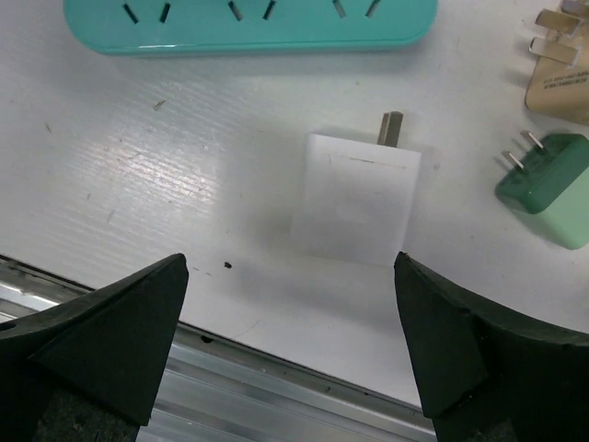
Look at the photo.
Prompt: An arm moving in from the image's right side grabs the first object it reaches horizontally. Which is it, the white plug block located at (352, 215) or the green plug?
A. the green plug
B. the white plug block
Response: A. the green plug

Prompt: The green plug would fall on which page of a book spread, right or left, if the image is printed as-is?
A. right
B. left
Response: A. right

